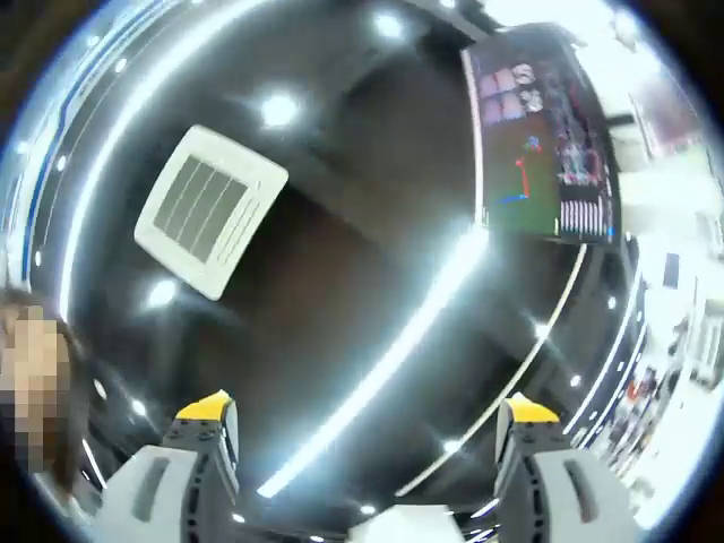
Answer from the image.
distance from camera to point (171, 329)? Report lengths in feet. 5.3 ft
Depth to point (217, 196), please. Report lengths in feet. 3.9 ft
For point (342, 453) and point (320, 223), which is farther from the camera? Point (342, 453)
